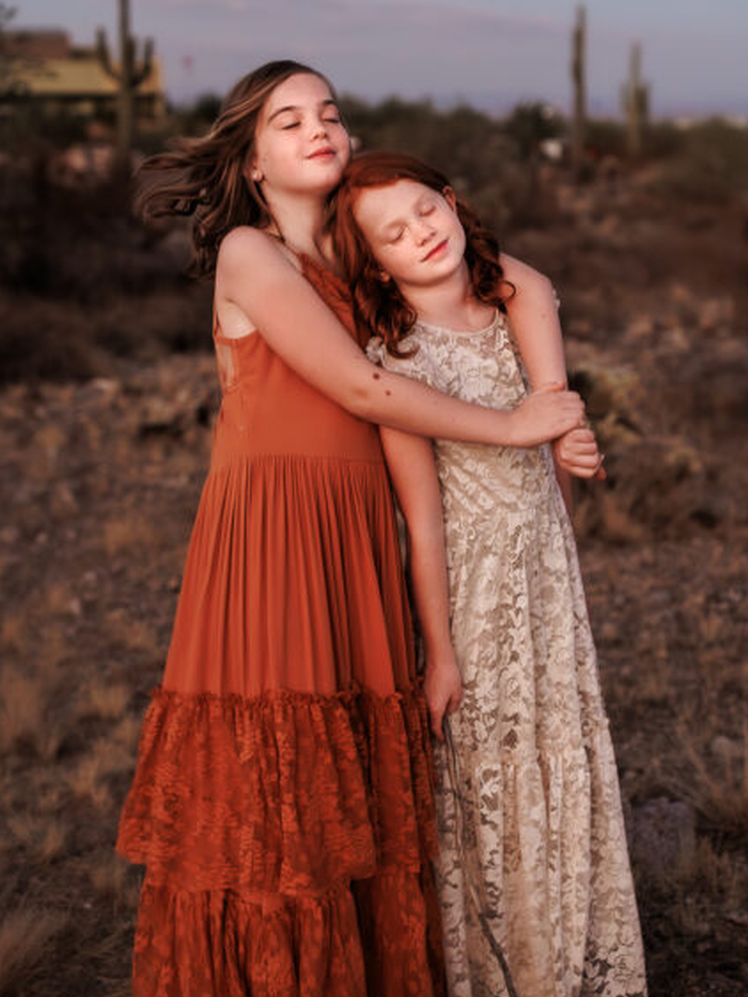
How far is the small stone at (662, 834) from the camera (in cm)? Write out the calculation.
Edge pixels: (661, 796), (661, 881)
Physical size ~ 22.9 cm
Size in pixels = 881 - 796 = 85 px
Focal length ~ 1330 px
Depth = focal length * physical size / size in pixels = 1330 * 22.9 / 85 = 358.3 cm
